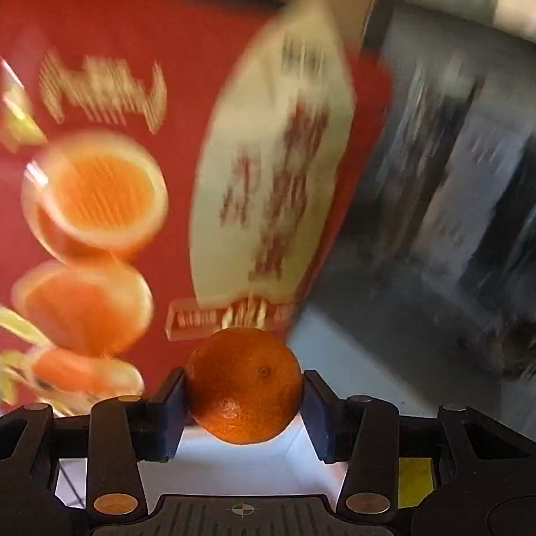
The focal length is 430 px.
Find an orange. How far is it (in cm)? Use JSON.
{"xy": [244, 380], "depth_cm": 12.9}
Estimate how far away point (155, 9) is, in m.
0.19
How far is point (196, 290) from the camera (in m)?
0.28
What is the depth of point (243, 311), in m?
0.31
